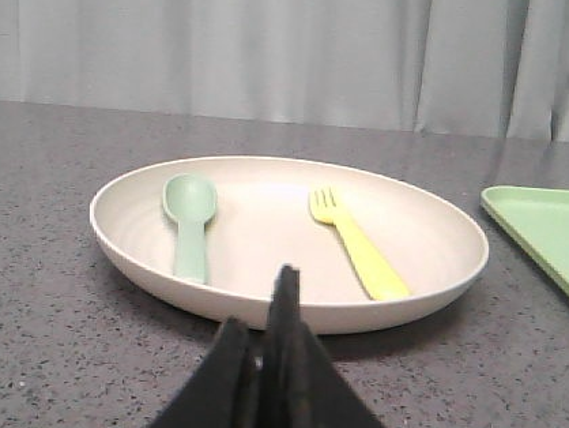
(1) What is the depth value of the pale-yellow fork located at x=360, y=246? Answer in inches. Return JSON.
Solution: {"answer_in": 15.6}
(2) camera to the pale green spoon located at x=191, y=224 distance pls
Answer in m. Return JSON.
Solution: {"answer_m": 0.402}
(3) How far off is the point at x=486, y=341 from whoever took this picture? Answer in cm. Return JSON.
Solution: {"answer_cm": 33.4}
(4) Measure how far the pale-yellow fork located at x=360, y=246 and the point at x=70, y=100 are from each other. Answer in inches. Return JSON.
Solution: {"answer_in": 18.3}
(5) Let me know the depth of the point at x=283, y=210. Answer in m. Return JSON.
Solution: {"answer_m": 0.464}
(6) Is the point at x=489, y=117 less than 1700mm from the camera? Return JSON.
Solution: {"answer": true}
